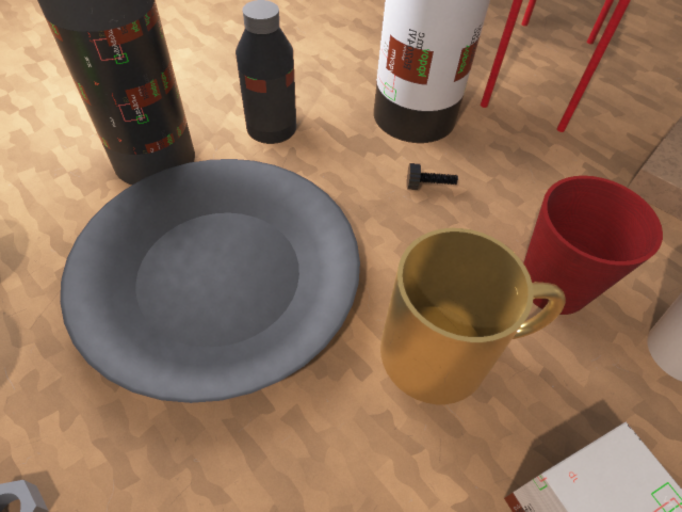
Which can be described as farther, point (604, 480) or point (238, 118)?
point (238, 118)

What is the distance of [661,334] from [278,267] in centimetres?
29.1

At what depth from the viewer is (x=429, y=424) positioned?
0.342 metres

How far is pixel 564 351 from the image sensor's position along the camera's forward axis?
37.8cm

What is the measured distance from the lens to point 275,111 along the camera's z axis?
0.468 metres

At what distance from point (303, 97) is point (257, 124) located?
0.086 meters

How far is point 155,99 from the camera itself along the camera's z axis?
0.396 metres

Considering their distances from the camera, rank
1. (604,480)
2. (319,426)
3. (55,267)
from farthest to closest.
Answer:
(55,267) > (319,426) > (604,480)

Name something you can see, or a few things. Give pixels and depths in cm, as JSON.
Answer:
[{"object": "mug", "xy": [461, 303], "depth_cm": 37.5}, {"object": "bolt", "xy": [428, 178], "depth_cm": 46.0}, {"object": "plate", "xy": [210, 281], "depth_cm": 39.7}, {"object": "cup", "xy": [596, 232], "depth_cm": 39.1}]

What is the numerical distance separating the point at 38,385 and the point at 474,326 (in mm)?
314

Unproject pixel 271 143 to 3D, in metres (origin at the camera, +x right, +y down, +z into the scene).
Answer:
(-0.069, -0.112, 0.498)

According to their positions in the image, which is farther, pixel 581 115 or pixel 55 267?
pixel 581 115

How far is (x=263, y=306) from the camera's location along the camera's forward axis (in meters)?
0.386

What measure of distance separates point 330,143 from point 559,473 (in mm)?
353

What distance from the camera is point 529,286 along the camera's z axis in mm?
294

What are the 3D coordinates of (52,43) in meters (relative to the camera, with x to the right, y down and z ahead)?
(-0.336, -0.248, 0.585)

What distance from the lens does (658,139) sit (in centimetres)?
52.6

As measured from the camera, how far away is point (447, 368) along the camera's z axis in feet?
0.989
